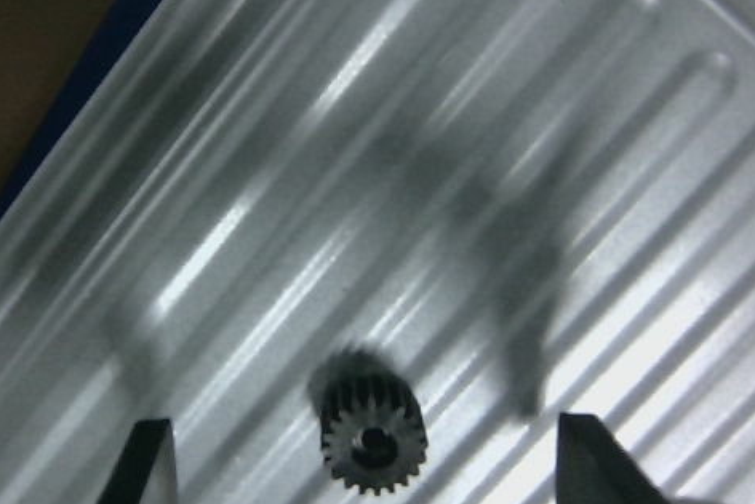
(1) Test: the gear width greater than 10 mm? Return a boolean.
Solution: true
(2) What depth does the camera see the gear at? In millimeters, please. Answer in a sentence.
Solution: It's 152 mm away.
